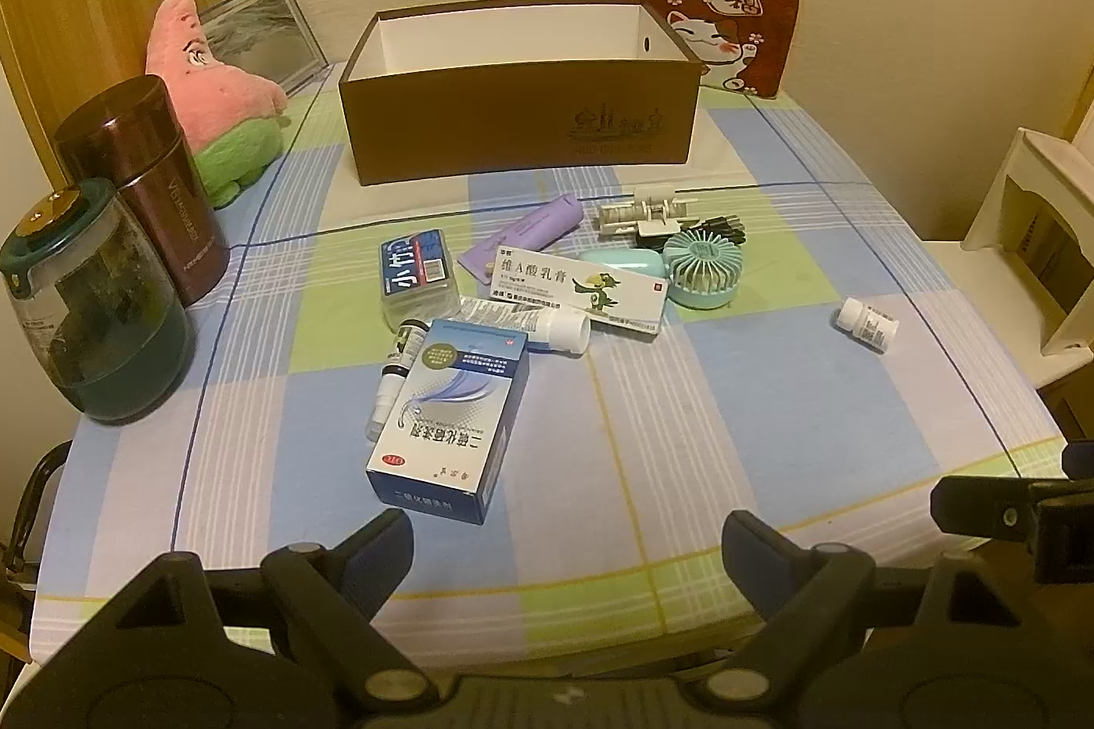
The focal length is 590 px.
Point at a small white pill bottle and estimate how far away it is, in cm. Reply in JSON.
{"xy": [859, 319], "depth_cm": 41.1}
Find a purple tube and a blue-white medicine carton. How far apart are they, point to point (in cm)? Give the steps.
Purple tube: pixel (559, 217), depth: about 48.4 cm
Blue-white medicine carton: pixel (437, 454), depth: about 30.8 cm
Gap across the image: about 18.8 cm
Depth gap = 48.4 - 30.8 = 17.6 cm
Distance = sqrt(gap across the image^2 + depth gap^2) = sqrt(18.8^2 + 17.6^2) = 25.8 cm
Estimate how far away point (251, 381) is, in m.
0.390
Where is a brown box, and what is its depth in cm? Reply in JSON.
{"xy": [476, 87], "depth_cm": 48.2}
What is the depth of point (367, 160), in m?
0.526
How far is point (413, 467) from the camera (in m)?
0.302
